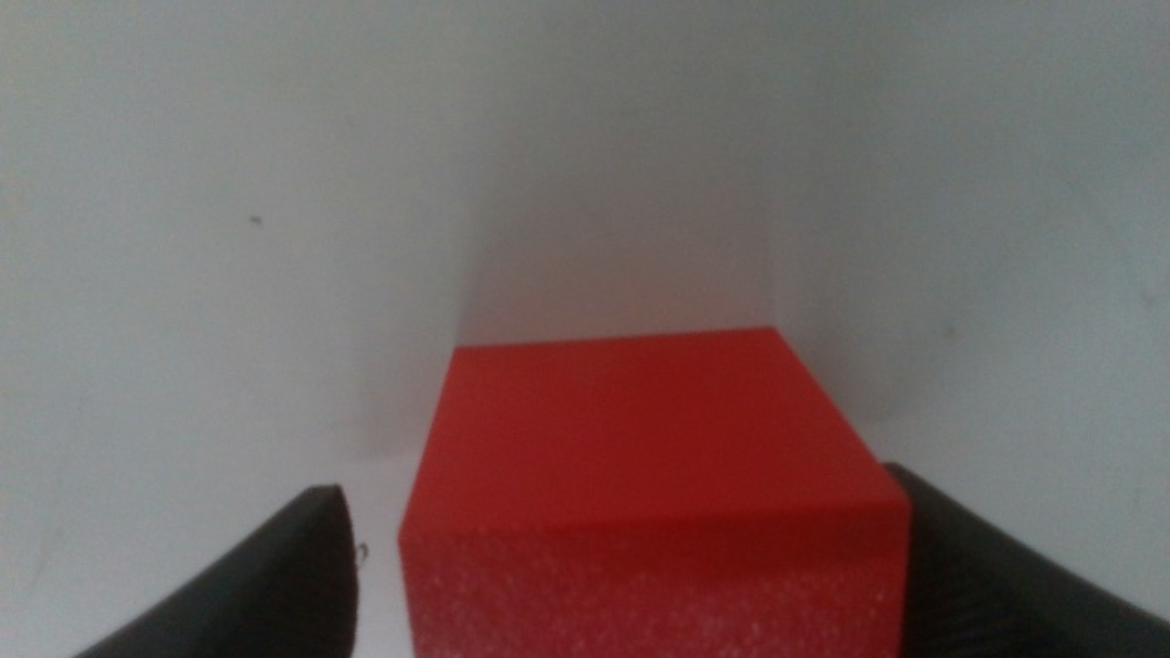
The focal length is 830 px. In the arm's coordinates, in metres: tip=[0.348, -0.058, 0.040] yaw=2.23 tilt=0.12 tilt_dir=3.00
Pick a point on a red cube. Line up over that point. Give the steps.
Red cube: pixel (651, 485)
Going straight down, the gripper lands at: (611, 545)
Offset right in the picture ≈ 0.003 m
Offset up in the picture ≈ 0.019 m
Picture right, in the arm's axes = (cos(yaw), sin(yaw)) = (cos(2.23), sin(2.23)) = (-0.612, 0.790)
Picture up, in the arm's axes = (-sin(yaw), cos(yaw)) = (-0.790, -0.612)
Move = offset right * picture right + offset up * picture up = 0.003 * (-0.612, 0.790) + 0.019 * (-0.790, -0.612) = (-0.017, -0.009) m
Target = tip + move = (0.348, -0.058) + (-0.017, -0.009) = (0.331, -0.067) m
Length of the move = sqrt((-0.017)^2 + (-0.009)^2) = 0.019 m
Lined up already (within 0.02 m)? 0.019 < 0.02, so yes
